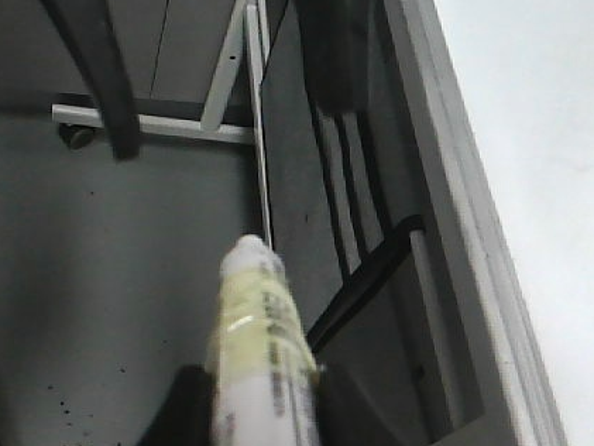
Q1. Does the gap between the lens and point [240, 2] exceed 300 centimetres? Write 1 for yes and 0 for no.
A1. 0

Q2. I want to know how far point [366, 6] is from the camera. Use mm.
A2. 144 millimetres

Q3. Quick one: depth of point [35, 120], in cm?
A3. 134.0 centimetres

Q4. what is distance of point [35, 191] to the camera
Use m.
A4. 1.264 metres

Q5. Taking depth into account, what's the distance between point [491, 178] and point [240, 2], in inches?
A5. 31.4 inches

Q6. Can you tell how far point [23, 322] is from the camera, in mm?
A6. 1124 millimetres

